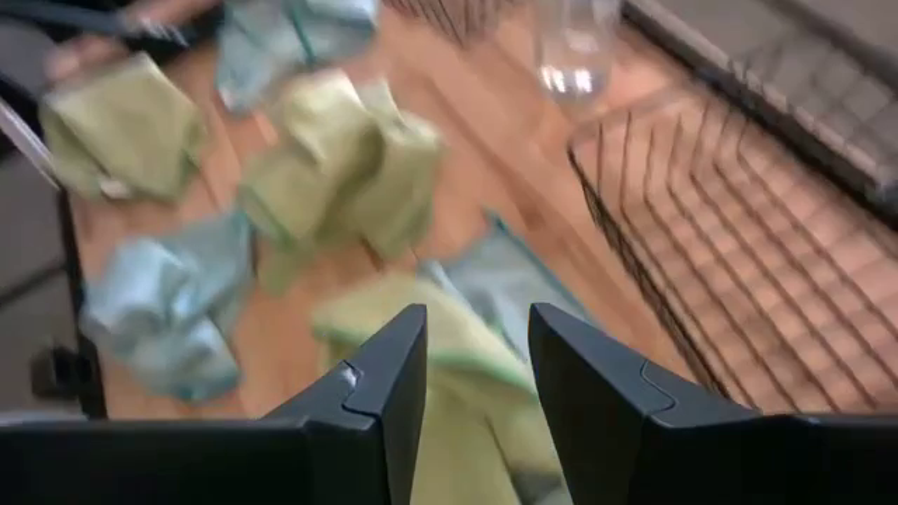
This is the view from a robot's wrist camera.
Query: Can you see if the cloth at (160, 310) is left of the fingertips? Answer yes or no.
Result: yes
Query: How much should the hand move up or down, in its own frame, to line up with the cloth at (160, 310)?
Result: down: 15.4 cm
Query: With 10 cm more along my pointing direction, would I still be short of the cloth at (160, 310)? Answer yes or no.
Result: yes
